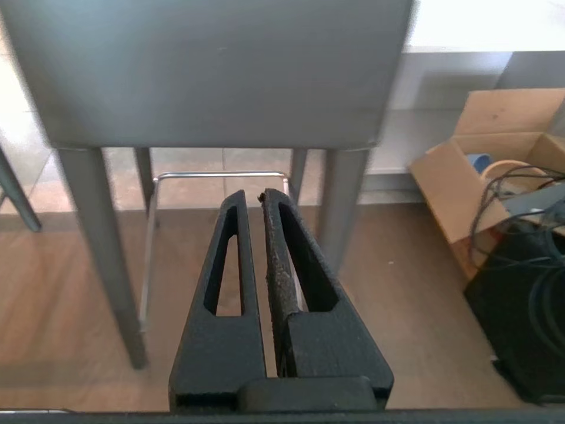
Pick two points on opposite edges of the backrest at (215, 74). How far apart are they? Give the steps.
Actual size ≈ 34.9 cm
Edge pixels: (23, 74), (394, 74)
Size in pixels = 394 - 23 = 371 px
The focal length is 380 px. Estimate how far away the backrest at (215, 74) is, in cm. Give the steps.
Distance from the camera = focal length × actual size / size in pixels = 380 × 34.9 / 371 = 35.7 cm
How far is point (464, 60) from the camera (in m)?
1.155
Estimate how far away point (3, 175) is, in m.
0.868
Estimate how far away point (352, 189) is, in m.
0.450
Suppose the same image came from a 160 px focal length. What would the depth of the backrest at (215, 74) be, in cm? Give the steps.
Distance from the camera = focal length × actual size / size in pixels = 160 × 34.9 / 371 = 15.1 cm
